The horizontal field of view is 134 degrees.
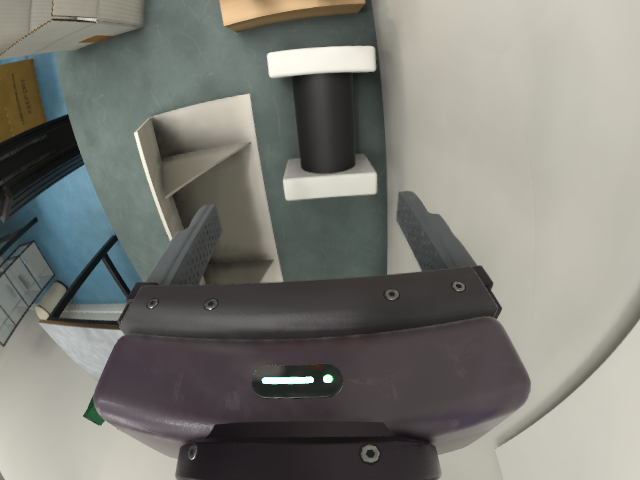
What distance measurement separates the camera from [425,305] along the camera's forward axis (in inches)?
2.65

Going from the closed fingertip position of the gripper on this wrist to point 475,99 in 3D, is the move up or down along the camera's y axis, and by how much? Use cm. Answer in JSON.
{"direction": "up", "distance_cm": 8.1}

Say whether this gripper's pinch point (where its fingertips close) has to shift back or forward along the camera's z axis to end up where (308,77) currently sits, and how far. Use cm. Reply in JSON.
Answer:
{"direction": "forward", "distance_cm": 14.3}

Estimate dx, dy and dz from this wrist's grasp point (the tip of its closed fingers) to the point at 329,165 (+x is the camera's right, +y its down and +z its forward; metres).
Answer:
(0.021, -0.086, 0.208)

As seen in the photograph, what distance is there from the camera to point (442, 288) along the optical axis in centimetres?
7.2

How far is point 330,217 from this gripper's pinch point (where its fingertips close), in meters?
0.364

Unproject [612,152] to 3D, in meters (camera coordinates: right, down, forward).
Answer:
(0.112, -0.034, 0.057)

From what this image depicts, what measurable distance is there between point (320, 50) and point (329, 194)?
0.652 feet

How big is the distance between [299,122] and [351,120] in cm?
7.2

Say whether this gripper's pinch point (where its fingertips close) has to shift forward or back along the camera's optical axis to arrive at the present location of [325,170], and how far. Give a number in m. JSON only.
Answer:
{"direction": "forward", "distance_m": 0.213}

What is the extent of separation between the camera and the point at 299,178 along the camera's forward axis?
0.374 meters

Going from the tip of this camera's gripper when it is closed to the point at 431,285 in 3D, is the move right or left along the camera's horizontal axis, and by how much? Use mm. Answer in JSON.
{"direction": "right", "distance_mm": 40}

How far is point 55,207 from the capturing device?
1.294m

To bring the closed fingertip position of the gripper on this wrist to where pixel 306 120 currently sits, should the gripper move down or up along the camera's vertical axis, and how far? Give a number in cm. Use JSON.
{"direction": "up", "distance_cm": 14.3}

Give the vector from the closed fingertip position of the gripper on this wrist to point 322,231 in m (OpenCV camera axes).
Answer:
(0.013, 0.001, 0.380)

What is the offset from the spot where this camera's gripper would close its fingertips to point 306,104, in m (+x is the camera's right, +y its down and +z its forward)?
(-0.010, -0.161, 0.166)

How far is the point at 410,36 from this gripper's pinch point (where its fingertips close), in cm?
23.4

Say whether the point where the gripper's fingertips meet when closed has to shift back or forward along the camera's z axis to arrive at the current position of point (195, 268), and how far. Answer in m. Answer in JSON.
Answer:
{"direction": "back", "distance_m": 0.039}

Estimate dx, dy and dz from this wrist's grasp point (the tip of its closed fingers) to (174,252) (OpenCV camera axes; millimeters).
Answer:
(-60, 23, -47)
